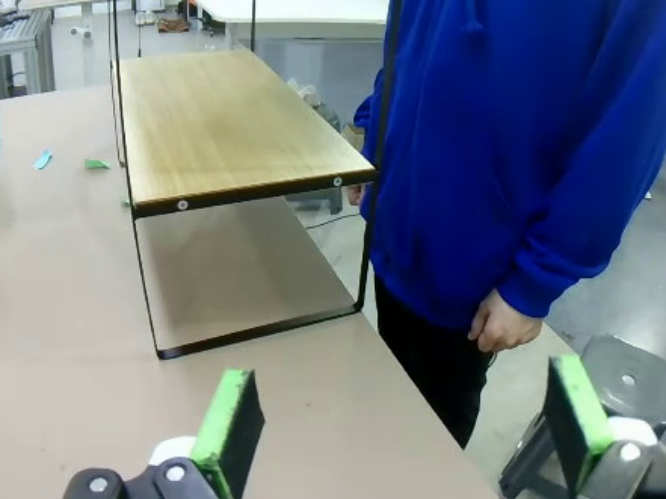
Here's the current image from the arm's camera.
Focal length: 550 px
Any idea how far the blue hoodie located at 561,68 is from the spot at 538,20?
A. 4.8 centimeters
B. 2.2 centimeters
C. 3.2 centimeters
A
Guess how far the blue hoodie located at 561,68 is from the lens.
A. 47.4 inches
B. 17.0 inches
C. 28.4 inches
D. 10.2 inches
B
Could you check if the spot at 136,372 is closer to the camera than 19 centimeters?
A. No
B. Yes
A
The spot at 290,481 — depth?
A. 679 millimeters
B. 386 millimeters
B
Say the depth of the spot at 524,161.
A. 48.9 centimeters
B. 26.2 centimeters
A
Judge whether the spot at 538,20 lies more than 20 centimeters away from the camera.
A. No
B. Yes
B
